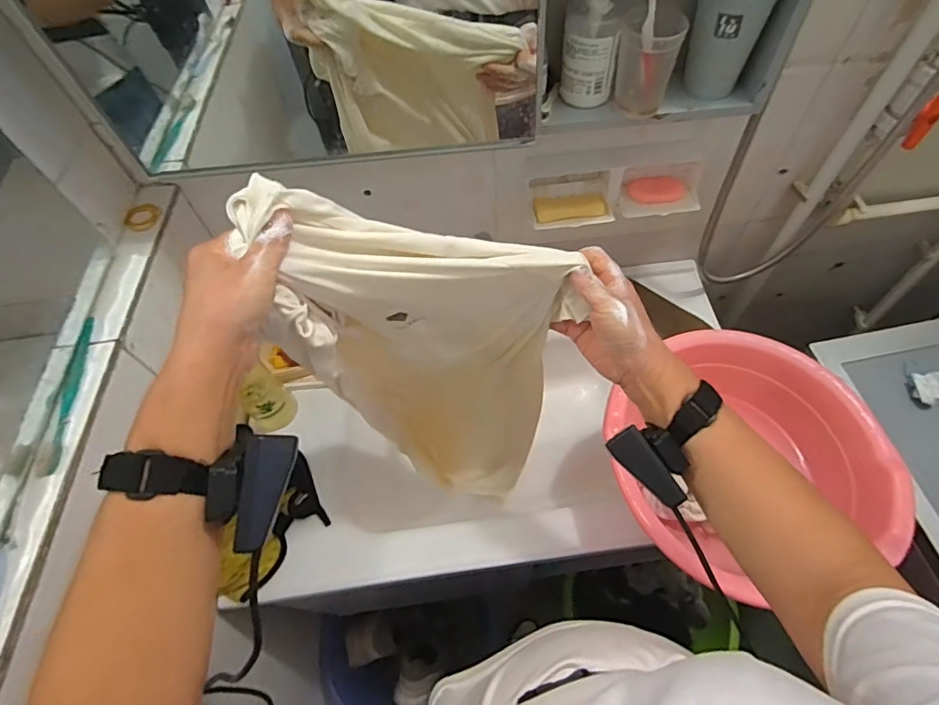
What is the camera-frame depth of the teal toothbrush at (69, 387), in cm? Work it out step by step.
Edge pixels: (90, 317), (44, 476)
Actual size across the line of sight ≈ 16.8 cm
Size in pixels = √((90 − 44)² + (476 − 317)²) = 166 px
Focal length ≈ 500 px
Distance = focal length × actual size ÷ size in pixels = 500 × 16.8 ÷ 166 = 50.6 cm
